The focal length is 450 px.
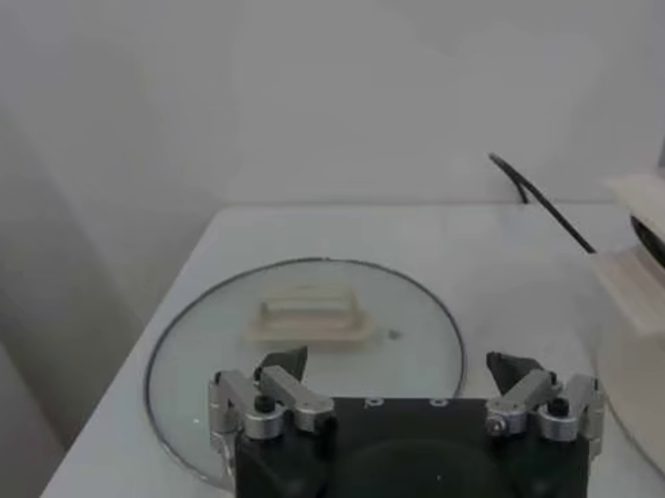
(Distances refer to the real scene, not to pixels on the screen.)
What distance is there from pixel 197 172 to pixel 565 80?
0.502m

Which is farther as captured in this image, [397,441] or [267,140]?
[267,140]

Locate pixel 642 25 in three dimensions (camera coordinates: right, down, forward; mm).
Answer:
(372, -269, 498)

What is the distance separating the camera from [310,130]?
0.595 m

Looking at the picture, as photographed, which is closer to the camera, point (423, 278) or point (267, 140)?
point (423, 278)

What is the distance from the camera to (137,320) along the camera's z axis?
2.534 feet

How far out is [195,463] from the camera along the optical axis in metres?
0.320

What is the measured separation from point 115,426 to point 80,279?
449 mm

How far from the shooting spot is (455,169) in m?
0.614

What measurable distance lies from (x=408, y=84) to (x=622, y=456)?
0.453 meters

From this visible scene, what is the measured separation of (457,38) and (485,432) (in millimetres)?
503

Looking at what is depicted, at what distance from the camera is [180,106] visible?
1.923 ft

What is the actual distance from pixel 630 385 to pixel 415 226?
1.070ft

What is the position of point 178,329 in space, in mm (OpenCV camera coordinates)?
(-145, 76, 436)

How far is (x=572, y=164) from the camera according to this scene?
603 millimetres

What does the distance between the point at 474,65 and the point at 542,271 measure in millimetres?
265

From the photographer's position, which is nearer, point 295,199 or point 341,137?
point 341,137

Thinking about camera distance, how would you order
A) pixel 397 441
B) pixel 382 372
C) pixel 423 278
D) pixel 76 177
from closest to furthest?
1. pixel 397 441
2. pixel 382 372
3. pixel 423 278
4. pixel 76 177

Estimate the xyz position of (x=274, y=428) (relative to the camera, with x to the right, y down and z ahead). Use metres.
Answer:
(-0.018, 0.058, 0.145)

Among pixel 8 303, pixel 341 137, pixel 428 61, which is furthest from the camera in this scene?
pixel 8 303

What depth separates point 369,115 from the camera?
57.9cm

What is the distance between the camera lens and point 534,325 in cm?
42.4

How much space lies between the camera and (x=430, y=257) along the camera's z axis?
1.723ft
